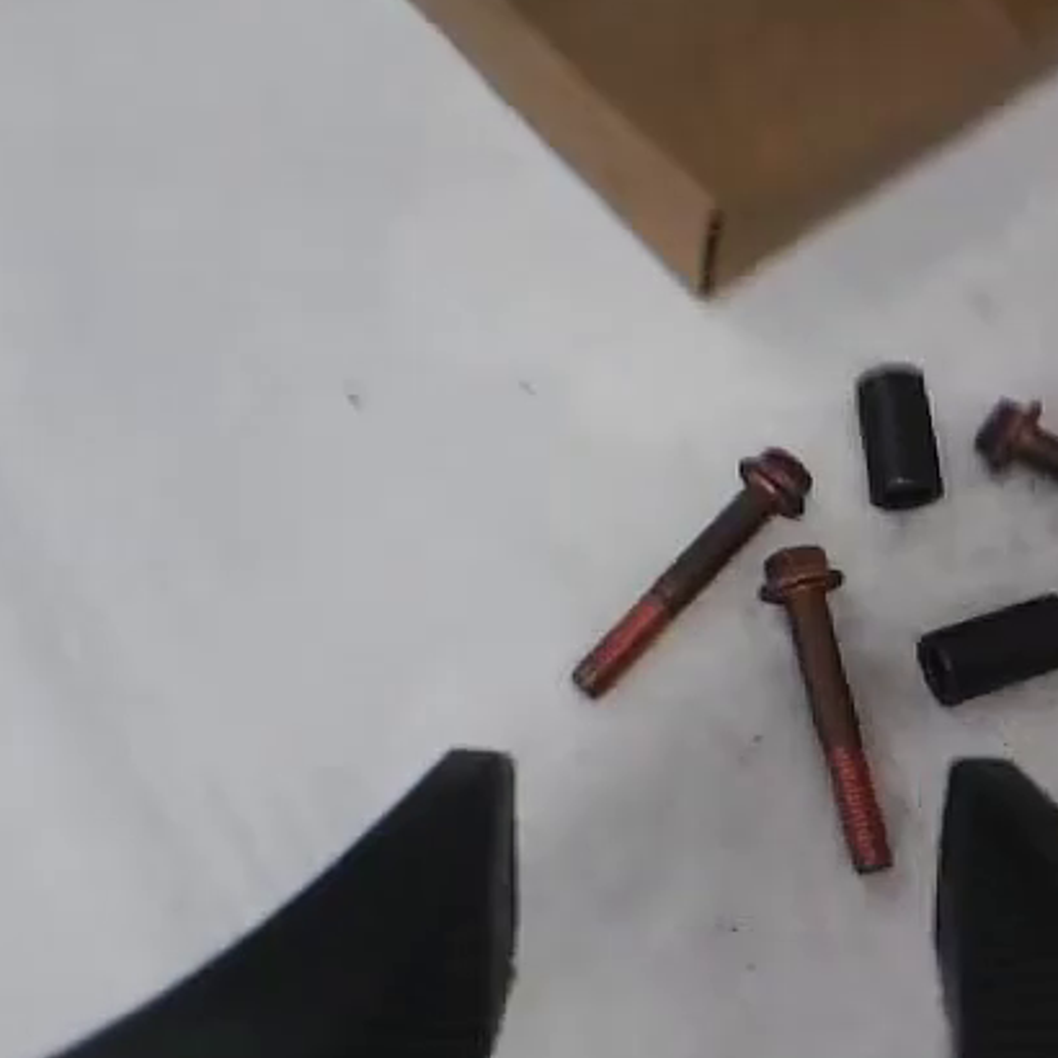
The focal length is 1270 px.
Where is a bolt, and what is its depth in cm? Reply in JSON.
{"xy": [824, 700], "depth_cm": 28.8}
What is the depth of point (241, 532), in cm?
30.8
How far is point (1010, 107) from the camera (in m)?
0.388
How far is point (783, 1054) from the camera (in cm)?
27.0
